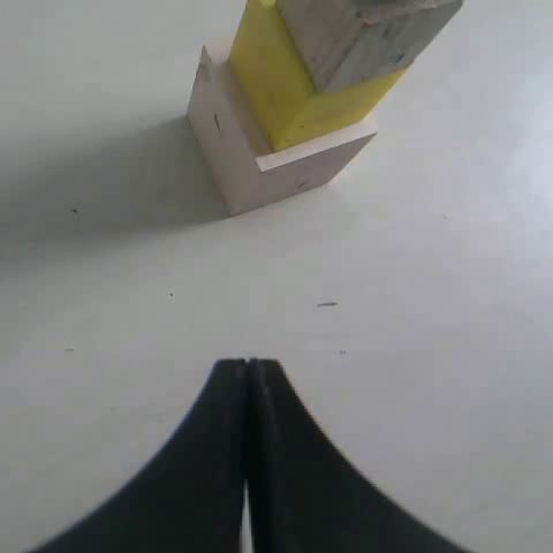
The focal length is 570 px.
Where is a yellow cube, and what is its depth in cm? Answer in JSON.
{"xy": [293, 114], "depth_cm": 28.0}
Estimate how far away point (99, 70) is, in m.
0.391
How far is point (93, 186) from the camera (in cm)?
36.7
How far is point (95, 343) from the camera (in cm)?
34.0
